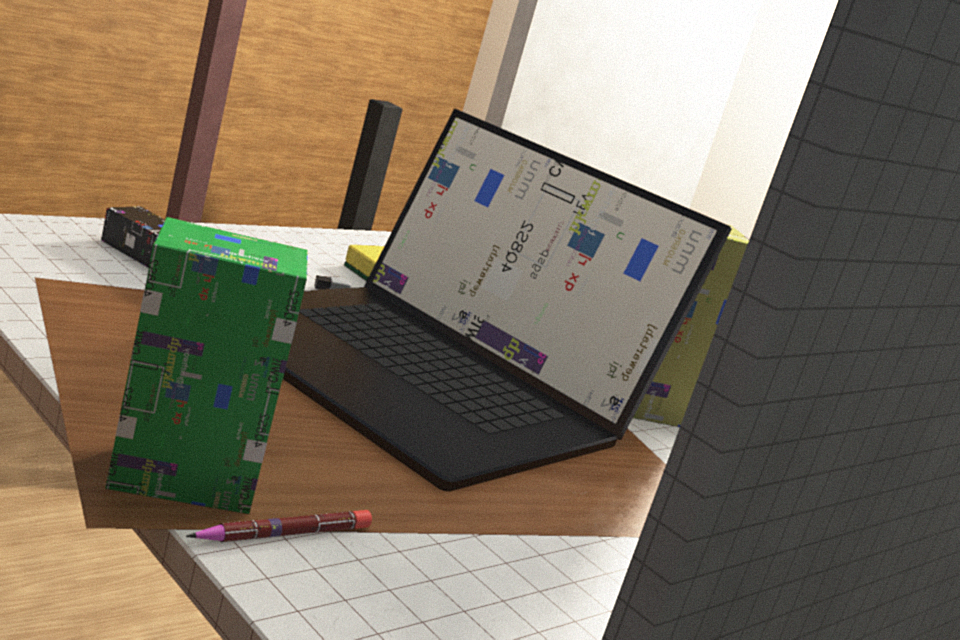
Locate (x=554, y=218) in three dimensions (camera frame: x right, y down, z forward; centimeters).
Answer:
(7.4, -10.1, 114.1)

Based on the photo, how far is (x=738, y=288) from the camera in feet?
1.337

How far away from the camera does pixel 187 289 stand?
2.327 feet

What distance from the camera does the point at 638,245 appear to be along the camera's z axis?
1084 millimetres

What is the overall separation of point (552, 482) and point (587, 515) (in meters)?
0.051

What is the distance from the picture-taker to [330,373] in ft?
3.289

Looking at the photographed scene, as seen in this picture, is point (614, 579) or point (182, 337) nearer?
point (182, 337)

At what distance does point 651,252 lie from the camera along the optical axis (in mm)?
1075

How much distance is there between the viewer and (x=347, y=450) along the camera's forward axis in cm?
90.0

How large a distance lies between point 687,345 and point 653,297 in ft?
0.277

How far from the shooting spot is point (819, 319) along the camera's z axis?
42.0cm

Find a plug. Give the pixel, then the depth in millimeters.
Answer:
(330, 283), 1234 millimeters

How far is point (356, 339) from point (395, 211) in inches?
144.66

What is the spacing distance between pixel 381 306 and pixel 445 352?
11.2 centimetres

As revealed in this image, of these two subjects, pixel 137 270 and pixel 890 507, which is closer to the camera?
pixel 890 507

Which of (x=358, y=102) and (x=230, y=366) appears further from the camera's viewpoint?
(x=358, y=102)

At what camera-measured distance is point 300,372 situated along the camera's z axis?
3.236 ft

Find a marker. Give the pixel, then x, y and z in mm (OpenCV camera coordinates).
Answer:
(285,526), at (-128, 136, 751)

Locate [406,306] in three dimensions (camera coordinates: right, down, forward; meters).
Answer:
(-0.078, -0.014, 1.217)
